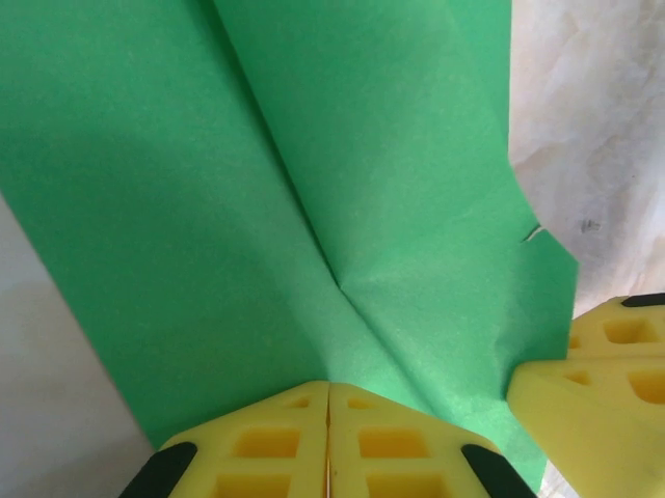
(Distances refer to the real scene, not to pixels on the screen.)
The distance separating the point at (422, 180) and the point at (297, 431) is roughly 5.3 centimetres.
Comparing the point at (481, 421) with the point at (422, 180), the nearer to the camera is the point at (422, 180).
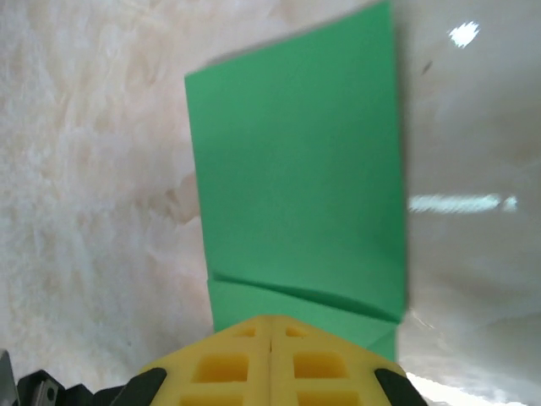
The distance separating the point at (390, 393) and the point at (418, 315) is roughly 5.9 centimetres.
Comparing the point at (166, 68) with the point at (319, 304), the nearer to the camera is the point at (319, 304).
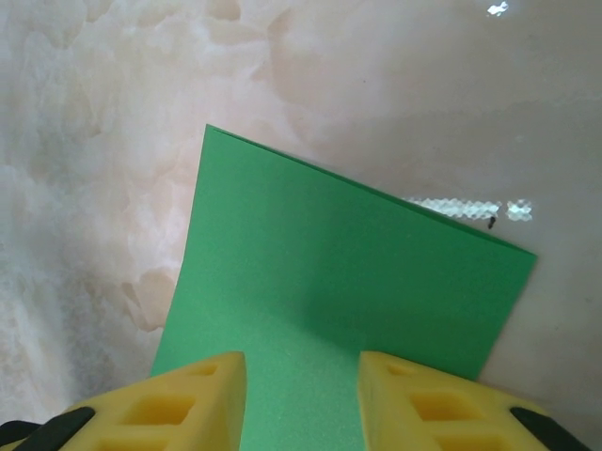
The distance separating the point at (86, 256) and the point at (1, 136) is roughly 11.3 centimetres.
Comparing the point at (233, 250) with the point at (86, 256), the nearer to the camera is the point at (233, 250).
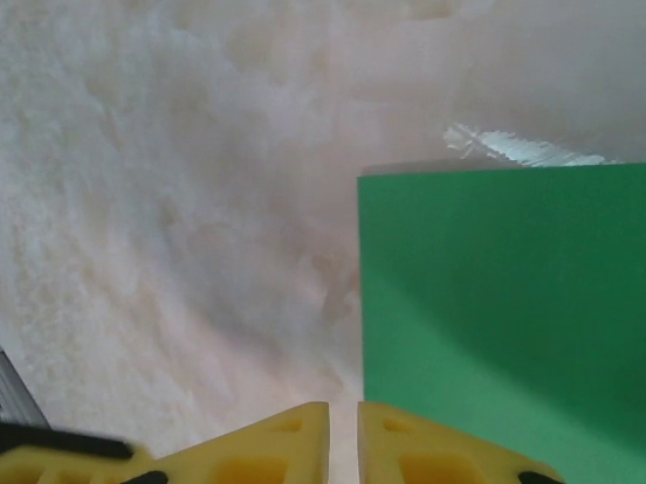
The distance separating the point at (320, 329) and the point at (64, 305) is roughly 25.8 centimetres.
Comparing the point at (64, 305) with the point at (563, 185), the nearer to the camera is the point at (563, 185).
